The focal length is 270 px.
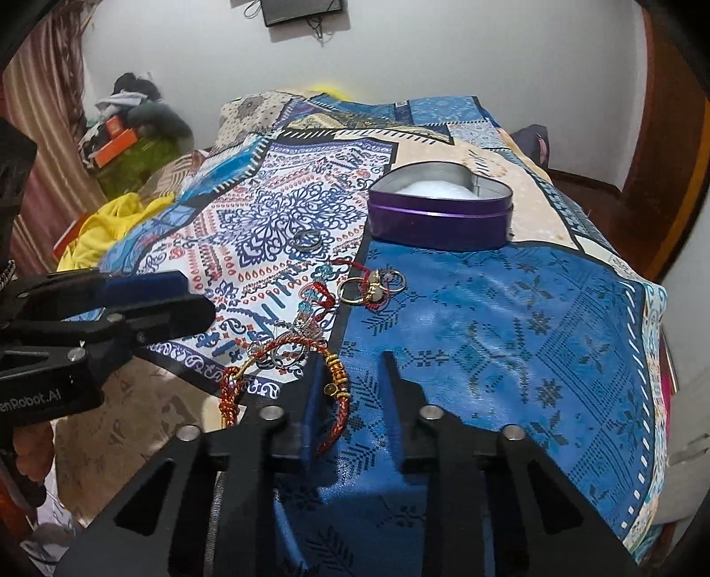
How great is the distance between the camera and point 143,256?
0.564 ft

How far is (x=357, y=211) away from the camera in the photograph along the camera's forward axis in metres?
0.223

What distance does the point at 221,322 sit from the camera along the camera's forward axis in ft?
0.473

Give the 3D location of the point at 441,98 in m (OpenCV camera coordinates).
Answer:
(0.273, -0.557, 0.603)

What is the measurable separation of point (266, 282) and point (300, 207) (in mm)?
86

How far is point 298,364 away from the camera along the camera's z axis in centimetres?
12.7

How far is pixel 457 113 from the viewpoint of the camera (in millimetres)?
562

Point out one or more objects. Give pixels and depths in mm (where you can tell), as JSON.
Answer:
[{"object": "gold-coloured rings", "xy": [371, 286]}, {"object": "purple heart-shaped tin", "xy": [439, 218], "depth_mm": 152}, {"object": "red braided cord bracelet", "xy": [342, 400]}]

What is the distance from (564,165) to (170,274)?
2.000m

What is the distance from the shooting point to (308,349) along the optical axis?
132 millimetres

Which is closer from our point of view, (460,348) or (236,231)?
(460,348)

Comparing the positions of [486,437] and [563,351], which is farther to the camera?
[563,351]

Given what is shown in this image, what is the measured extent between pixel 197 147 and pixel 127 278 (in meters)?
1.867

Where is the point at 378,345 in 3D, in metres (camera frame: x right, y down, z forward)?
(0.016, 0.025, 0.130)

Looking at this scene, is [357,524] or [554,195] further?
[554,195]

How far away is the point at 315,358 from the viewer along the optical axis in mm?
112

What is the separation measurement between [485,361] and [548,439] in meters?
0.049

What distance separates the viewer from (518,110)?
1.024m
